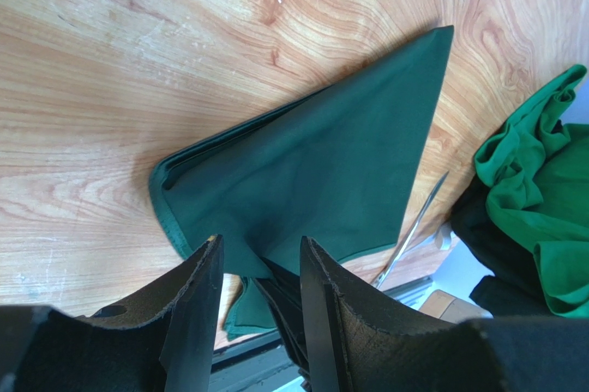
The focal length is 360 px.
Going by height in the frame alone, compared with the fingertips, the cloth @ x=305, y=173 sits higher.
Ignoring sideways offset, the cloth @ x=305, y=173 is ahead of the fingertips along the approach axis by 0.099 m.
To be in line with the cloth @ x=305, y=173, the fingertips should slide 0.030 m to the right.
